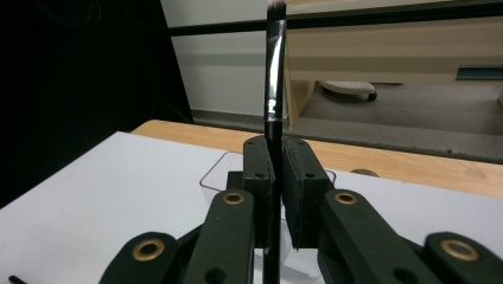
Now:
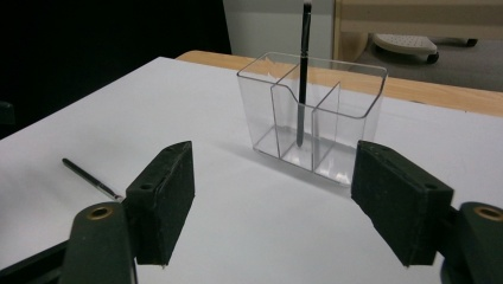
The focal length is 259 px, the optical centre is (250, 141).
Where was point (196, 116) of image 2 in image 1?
[160, 205]
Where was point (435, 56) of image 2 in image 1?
[374, 94]
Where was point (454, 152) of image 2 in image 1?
[402, 227]
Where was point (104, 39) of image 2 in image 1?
[54, 103]
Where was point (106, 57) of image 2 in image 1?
[56, 121]
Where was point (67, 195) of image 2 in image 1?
out of view
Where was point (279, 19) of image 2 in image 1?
[233, 71]
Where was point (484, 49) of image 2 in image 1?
[411, 86]
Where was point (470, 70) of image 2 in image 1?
[403, 105]
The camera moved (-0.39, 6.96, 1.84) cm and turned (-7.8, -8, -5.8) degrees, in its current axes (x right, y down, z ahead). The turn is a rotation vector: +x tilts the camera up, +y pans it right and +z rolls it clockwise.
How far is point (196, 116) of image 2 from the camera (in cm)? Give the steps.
In image 1: (160, 205)
Lens distortion: small
Corrected for the turn = (160, 205) rotated by (7.8, 8, 5.8) degrees = (196, 160)
Shift in y = 160 − 116 = 44 px
Pixels from centre = 160 − 141 = 19 px
Depth = (focal length × move down − pixels from centre × move ahead) ÷ shift = (259 × 6.96 − 19 × 1.84) ÷ 44 = (1802.64 − 34.96) ÷ 44 = 1767.68 ÷ 44 = 40.2 cm
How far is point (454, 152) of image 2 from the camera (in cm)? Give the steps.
In image 1: (402, 227)
Lens distortion: small
Corrected for the turn = (402, 227) rotated by (7.8, 8, 5.8) degrees = (439, 213)
Shift in y = 213 − 152 = 61 px
Pixels from centre = 213 − 141 = 72 px
Depth = (focal length × move down − pixels from centre × move ahead) ÷ shift = (259 × 6.96 − 72 × 1.84) ÷ 61 = (1802.64 − 132.48) ÷ 61 = 1670.16 ÷ 61 = 27.4 cm
